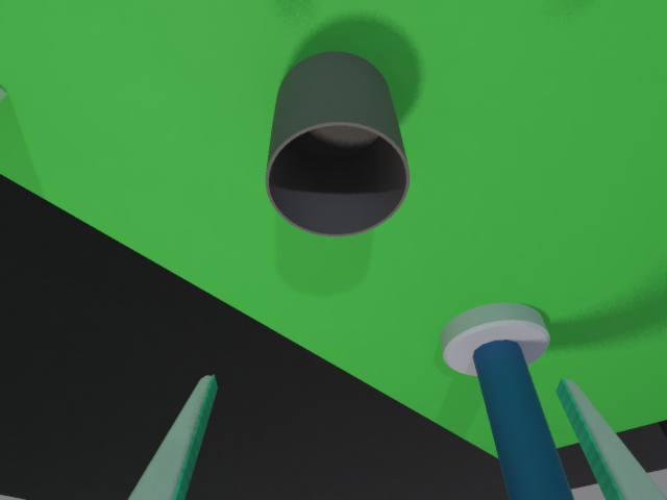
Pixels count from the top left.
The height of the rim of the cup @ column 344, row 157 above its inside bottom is 2.4 inches.
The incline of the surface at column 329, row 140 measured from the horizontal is 0°.
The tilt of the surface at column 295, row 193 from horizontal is 90°.
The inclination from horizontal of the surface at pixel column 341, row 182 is 89°.
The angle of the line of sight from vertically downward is 47°.
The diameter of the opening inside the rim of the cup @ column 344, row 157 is 2.3 inches.
